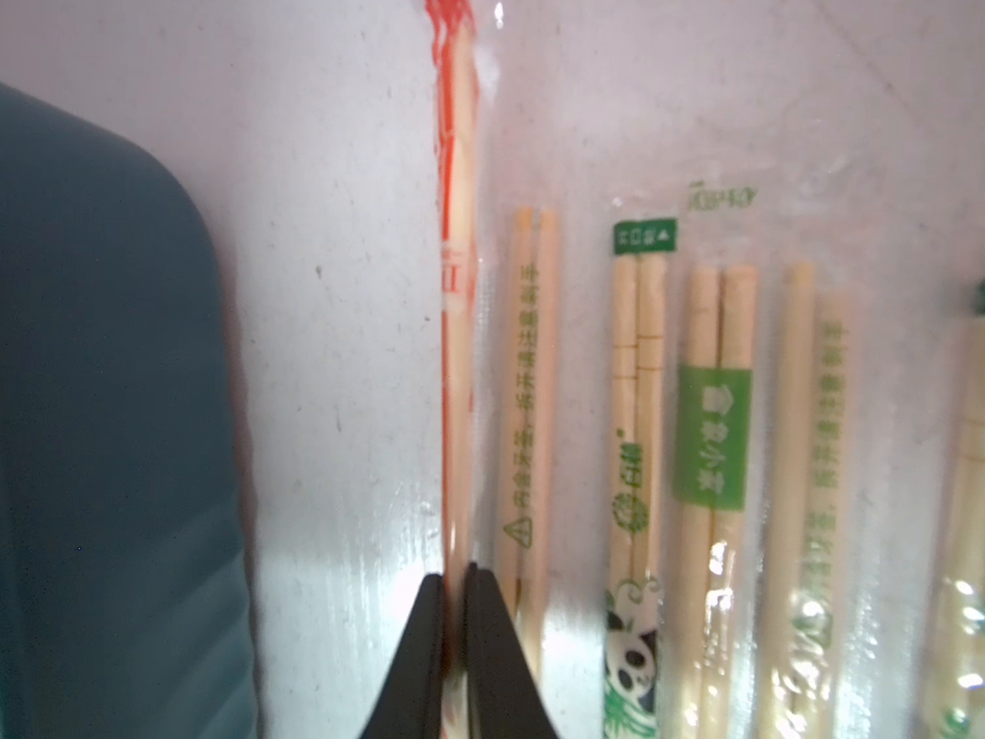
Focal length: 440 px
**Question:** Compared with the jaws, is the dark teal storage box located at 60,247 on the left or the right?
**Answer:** left

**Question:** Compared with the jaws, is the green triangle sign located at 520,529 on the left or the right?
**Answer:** right

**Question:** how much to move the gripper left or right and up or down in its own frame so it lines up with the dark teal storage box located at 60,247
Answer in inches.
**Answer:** left by 2.7 in and up by 2.7 in

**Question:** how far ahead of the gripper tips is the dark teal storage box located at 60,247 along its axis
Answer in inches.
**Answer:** 0.4 in

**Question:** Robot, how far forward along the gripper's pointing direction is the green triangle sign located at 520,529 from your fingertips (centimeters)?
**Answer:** 1.2 cm

